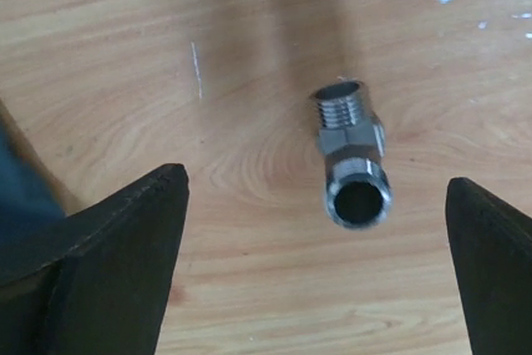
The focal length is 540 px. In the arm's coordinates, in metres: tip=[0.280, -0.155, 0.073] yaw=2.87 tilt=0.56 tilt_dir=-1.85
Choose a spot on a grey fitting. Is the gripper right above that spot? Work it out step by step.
Grey fitting: at (350, 141)
Where the gripper would land: (317, 147)
Offset right in the picture ≈ 0.011 m
Offset up in the picture ≈ 0.003 m
Picture right, in the arm's axes = (cos(yaw), sin(yaw)) = (cos(2.87), sin(2.87)) = (-0.963, 0.268)
Picture up, in the arm's axes = (-sin(yaw), cos(yaw)) = (-0.268, -0.963)
Move = offset right × picture right + offset up × picture up = 0.011 × (-0.963, 0.268) + 0.003 × (-0.268, -0.963) = (-0.011, 0.000) m
New position = tip + move = (0.280, -0.155) + (-0.011, 0.000) = (0.269, -0.155) m
Length of the move = √((-0.011)² + 0.000²) = 0.011 m
Lined up (within 0.02 m)? 0.011 < 0.02, so yes
